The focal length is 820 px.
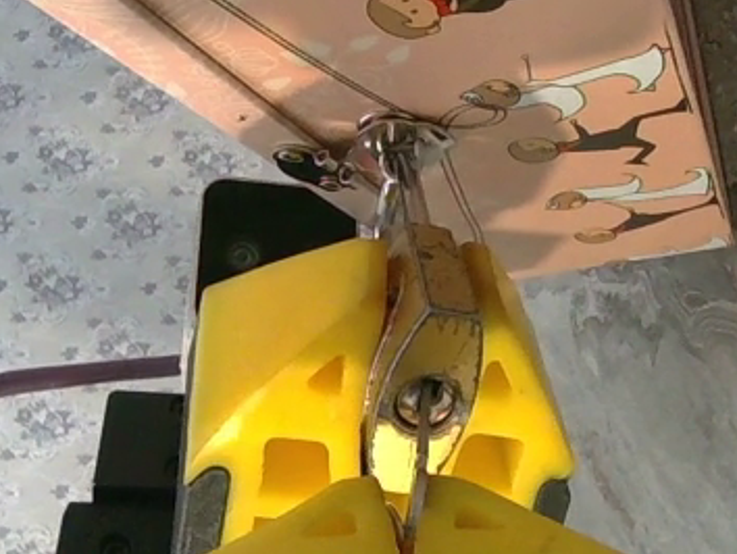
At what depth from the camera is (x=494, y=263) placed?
0.124 metres

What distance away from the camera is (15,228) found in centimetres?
72.6

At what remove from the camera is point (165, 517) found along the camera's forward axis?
16.7 cm

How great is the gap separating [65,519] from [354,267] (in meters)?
0.089

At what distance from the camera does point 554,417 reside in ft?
0.405

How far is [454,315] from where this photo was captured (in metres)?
0.101

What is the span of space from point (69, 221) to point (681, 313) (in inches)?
23.23

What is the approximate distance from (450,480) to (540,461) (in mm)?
37

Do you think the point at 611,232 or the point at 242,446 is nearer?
the point at 242,446

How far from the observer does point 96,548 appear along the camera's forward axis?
0.530 feet

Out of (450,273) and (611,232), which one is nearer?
(450,273)

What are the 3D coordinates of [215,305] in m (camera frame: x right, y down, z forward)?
(-0.024, 0.004, 0.131)

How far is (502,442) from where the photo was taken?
129 mm

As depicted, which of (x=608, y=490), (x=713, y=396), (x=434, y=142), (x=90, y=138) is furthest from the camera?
(x=90, y=138)

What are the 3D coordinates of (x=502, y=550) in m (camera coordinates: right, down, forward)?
(0.012, 0.025, 0.076)

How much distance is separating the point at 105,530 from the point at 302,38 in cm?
10.3

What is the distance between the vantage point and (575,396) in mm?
392

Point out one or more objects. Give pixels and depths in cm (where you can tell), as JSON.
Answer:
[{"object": "brass padlock", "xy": [427, 340], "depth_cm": 10.2}, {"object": "key", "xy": [421, 463]}]
